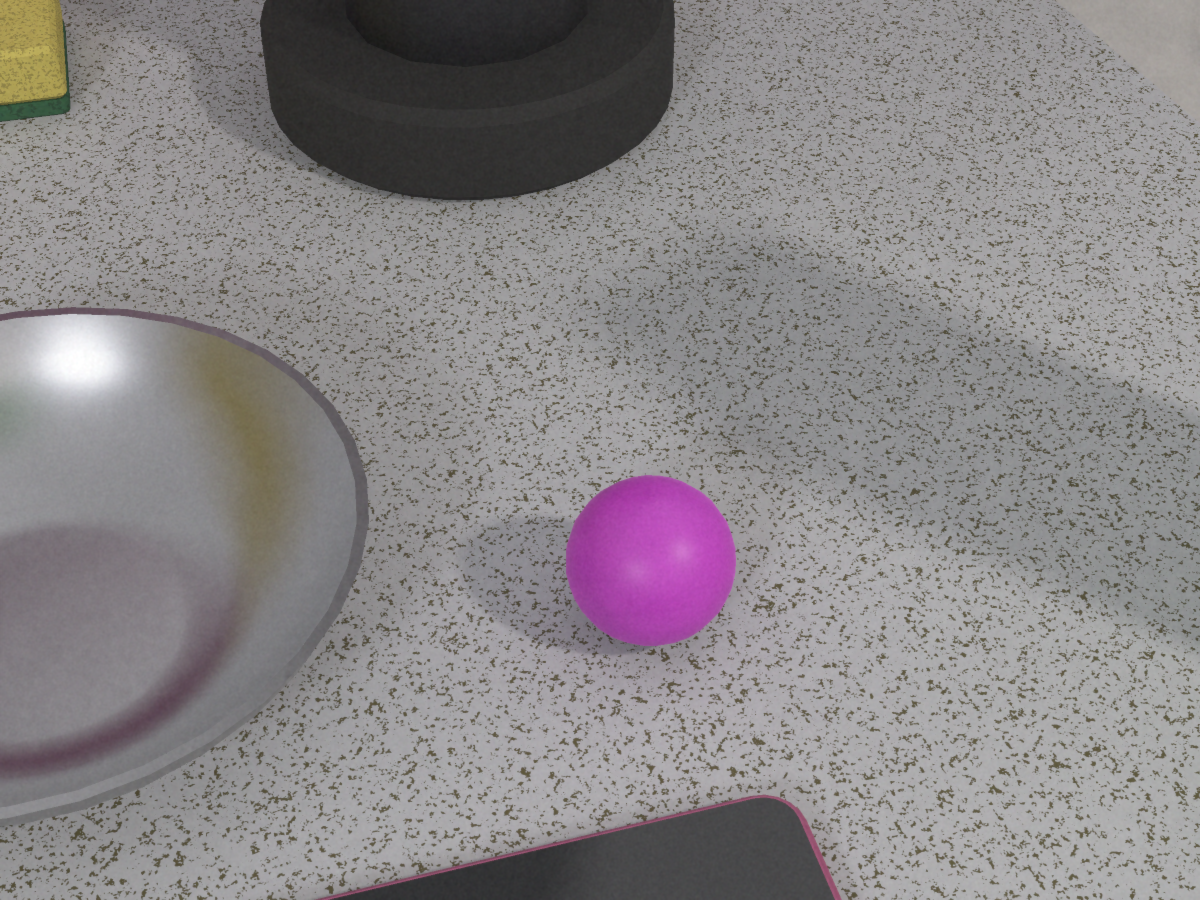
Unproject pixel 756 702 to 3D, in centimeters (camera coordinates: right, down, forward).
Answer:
(3.9, 6.3, 46.8)

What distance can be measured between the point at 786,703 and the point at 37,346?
226 millimetres

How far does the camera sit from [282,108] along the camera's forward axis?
0.634 metres

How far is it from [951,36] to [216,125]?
270mm

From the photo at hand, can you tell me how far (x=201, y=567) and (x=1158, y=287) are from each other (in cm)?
30.5

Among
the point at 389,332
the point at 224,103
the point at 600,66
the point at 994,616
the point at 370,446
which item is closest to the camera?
the point at 994,616

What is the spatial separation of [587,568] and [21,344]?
0.575 ft

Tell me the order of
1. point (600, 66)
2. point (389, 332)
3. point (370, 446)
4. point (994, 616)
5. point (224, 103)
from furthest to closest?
point (224, 103) > point (600, 66) > point (389, 332) > point (370, 446) > point (994, 616)

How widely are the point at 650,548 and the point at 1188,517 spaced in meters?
0.161

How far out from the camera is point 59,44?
65.5 centimetres

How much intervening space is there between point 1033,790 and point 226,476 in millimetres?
224

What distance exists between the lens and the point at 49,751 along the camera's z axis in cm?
45.1

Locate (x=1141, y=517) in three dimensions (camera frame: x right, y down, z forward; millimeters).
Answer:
(148, 18, 515)

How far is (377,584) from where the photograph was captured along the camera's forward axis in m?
0.496

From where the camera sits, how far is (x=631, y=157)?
0.640 m

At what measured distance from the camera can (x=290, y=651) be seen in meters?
0.448

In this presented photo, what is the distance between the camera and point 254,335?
22.47 inches

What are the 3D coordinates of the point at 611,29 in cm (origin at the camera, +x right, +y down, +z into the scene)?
(0.4, -14.1, 63.3)

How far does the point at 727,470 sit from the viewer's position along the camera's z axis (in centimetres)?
52.8

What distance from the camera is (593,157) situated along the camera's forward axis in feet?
2.043

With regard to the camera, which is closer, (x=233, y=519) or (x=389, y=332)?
(x=233, y=519)

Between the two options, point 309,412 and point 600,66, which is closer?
point 309,412

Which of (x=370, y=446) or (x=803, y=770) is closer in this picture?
(x=803, y=770)
